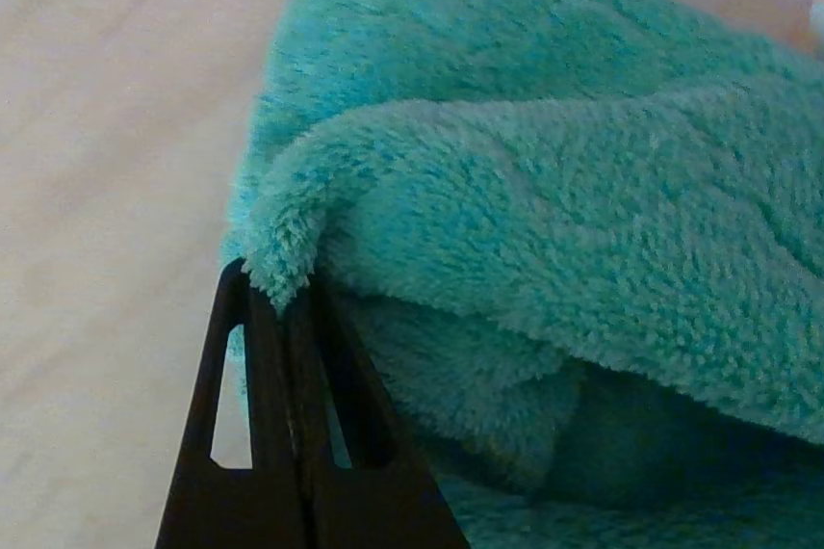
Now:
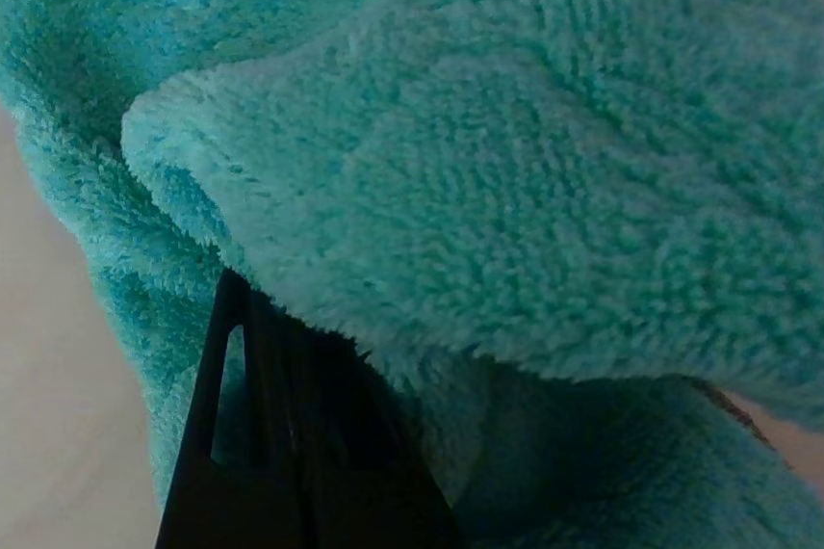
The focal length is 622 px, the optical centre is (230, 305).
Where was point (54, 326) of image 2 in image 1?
hidden
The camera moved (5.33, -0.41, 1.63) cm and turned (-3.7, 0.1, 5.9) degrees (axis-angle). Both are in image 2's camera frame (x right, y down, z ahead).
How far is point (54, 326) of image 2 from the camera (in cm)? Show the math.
Same point in image 1: hidden, so can't triangulate
Depth by eye ≈ 13.1 cm
